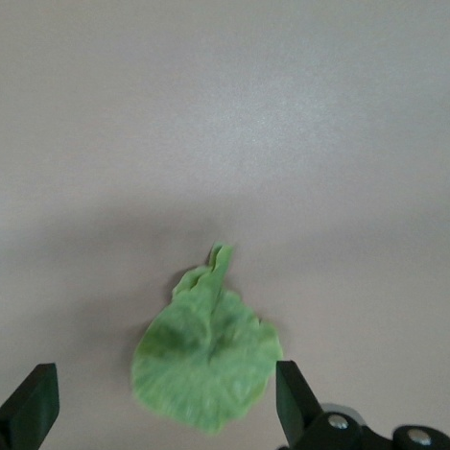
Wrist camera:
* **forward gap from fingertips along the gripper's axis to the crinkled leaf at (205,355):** 4.7 inches
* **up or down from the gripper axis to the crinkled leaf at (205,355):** Down
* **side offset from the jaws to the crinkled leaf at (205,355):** Right by 0.9 inches
